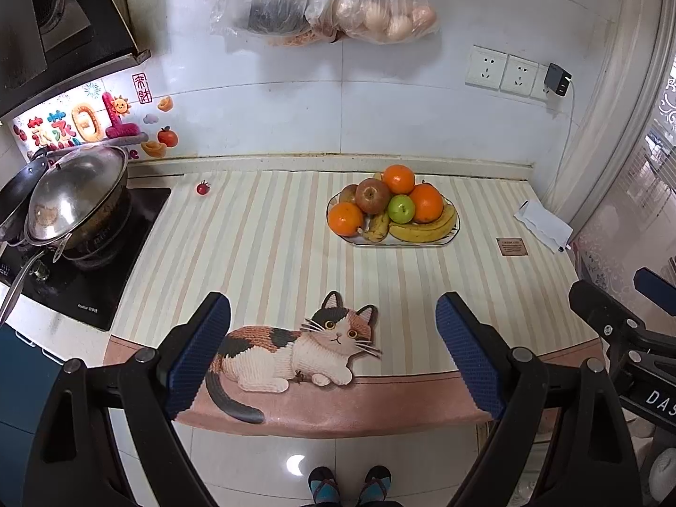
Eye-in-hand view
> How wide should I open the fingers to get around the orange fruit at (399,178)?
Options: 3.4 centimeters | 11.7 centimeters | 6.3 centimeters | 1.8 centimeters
6.3 centimeters
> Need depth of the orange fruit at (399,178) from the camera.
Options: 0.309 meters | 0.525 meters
0.525 meters
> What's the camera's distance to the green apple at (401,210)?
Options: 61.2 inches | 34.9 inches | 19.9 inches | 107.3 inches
19.9 inches
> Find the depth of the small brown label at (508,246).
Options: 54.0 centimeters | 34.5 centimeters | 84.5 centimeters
54.0 centimeters
